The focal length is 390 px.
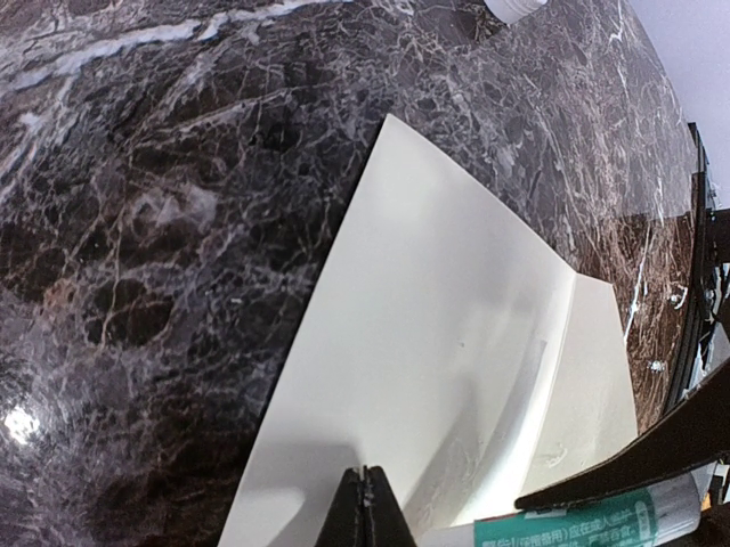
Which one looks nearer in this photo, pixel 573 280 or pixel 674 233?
pixel 573 280

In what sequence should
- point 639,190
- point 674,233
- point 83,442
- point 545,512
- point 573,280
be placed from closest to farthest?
1. point 83,442
2. point 545,512
3. point 573,280
4. point 639,190
5. point 674,233

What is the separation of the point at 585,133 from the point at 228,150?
18.3cm

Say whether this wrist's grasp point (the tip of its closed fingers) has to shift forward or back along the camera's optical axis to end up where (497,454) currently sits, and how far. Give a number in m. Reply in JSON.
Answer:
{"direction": "forward", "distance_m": 0.031}

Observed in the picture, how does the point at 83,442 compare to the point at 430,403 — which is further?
the point at 430,403

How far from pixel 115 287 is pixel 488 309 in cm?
10.8

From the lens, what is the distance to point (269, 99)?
0.09m

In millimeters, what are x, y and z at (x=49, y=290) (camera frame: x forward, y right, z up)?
(65, -64, -3)

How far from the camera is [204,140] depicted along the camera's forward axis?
8.3 centimetres

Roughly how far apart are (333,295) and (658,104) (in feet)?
1.30

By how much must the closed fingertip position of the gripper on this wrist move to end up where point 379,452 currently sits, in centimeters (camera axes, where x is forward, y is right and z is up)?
(0.7, 0.4, 0.5)

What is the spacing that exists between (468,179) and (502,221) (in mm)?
20

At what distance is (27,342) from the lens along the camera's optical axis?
0.201 ft

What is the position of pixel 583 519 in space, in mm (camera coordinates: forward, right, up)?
(77, 60, -64)

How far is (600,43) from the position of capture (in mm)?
213

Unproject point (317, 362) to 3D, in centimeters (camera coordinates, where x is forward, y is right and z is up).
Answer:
(9.3, -0.9, -2.1)

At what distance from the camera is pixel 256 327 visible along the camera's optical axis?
3.42 inches

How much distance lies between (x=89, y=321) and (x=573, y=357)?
0.17m

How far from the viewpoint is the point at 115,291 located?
0.07 meters

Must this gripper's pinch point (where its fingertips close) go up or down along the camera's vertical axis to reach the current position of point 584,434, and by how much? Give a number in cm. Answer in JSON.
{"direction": "down", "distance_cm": 2.3}

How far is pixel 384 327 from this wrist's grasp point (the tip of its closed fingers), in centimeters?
4.2

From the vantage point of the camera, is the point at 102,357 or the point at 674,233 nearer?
the point at 102,357

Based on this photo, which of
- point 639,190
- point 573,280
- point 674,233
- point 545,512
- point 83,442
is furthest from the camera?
point 674,233

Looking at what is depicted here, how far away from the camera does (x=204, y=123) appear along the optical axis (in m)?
0.08

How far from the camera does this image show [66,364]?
6.5 cm

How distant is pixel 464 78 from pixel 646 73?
0.31m

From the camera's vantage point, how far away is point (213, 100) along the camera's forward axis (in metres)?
0.08
